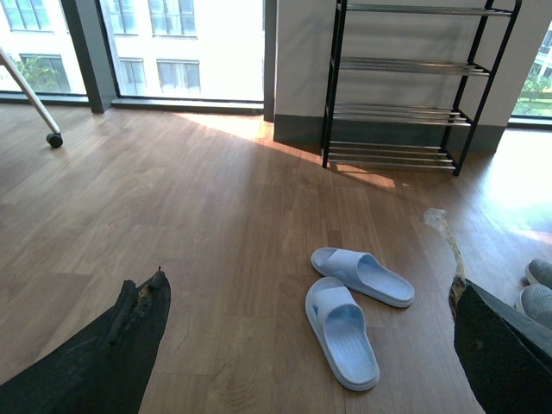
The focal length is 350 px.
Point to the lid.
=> The camera can't see the lid from here.
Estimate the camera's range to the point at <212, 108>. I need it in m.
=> 1.76 m
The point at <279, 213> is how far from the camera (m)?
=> 1.02 m
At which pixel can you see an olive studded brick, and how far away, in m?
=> I can't tell, because I don't see any olive studded brick.
